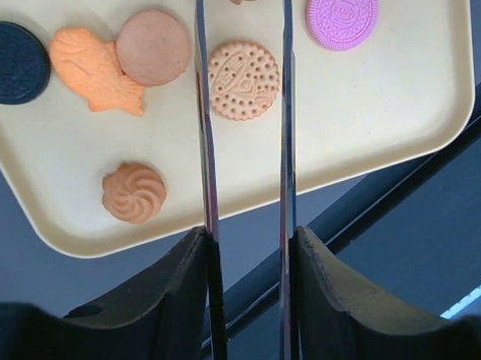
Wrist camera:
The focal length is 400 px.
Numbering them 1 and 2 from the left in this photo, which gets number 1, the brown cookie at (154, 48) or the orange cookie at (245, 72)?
The brown cookie
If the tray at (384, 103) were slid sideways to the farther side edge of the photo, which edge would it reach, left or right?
Left
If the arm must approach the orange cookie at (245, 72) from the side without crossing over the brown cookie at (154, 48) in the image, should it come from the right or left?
Right
